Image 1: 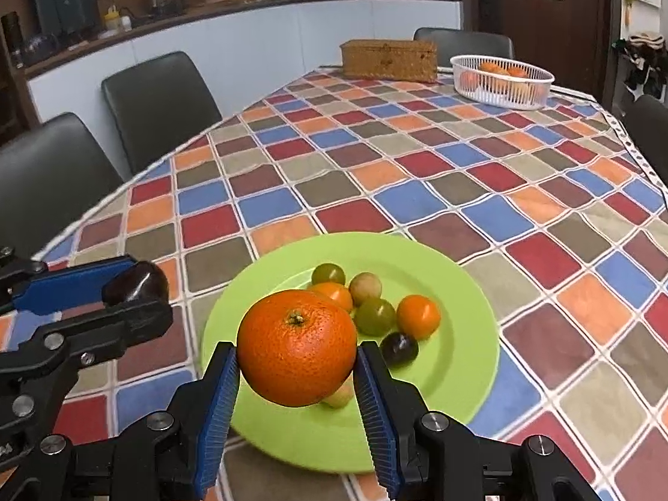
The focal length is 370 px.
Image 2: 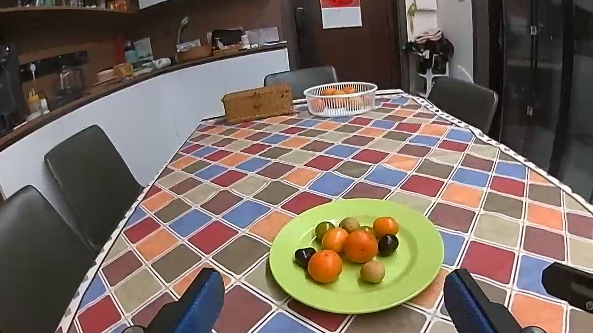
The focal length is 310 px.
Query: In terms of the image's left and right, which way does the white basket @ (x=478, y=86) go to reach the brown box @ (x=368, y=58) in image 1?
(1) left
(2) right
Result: (1)
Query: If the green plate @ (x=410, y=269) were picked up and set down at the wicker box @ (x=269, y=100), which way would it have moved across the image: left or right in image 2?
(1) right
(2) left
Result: (2)
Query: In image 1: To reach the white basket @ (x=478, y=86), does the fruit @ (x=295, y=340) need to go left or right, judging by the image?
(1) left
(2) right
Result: (2)
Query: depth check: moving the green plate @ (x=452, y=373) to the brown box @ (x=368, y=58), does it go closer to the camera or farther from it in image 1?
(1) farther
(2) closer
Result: (1)
